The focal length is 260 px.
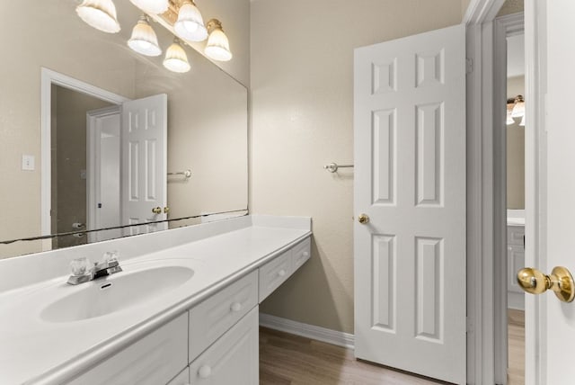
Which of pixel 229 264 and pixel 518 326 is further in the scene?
pixel 518 326

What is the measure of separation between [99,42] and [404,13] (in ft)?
5.41

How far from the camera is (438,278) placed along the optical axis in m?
1.46

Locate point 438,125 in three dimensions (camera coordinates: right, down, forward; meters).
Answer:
(0.84, -0.37, 1.44)

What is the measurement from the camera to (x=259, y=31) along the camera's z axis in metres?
2.03

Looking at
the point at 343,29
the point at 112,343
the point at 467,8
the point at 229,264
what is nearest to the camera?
the point at 112,343

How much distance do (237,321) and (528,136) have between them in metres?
1.04

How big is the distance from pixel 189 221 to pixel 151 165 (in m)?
0.38

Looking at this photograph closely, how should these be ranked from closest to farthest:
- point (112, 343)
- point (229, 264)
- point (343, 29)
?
point (112, 343), point (229, 264), point (343, 29)

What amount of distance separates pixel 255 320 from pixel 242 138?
132 cm

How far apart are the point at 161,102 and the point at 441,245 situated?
1.67 metres

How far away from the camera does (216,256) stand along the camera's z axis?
1140 millimetres

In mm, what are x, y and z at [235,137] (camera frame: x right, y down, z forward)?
(-384, -410, 1931)

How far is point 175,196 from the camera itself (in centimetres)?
140

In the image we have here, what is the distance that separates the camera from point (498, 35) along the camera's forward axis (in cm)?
140

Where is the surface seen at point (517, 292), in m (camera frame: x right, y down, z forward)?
(2.10, 0.92, 2.38)

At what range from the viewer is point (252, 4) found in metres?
2.04

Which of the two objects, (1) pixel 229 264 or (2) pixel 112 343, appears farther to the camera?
(1) pixel 229 264

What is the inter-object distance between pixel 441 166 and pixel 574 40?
3.36 feet

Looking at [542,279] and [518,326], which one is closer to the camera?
[542,279]

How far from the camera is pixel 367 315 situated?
5.28ft

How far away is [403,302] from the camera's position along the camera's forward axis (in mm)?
1518

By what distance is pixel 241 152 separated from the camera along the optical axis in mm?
1974
